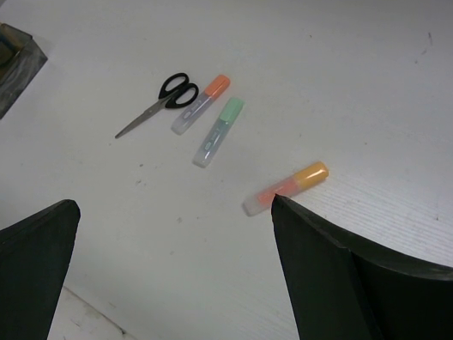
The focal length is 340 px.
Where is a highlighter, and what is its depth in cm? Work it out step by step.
Location: (317, 172)
Edge pixels: (245, 210), (326, 168)
Apparent size = √((326 − 245)² + (210 − 168)²) = 91 px
True size ≈ 12.0 cm
Distance from the camera = focal length × true size ÷ apparent size = 340 × 12.0 ÷ 91 = 44.8 cm
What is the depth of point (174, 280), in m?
0.451
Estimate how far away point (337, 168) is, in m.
0.459
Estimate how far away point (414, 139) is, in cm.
45.1
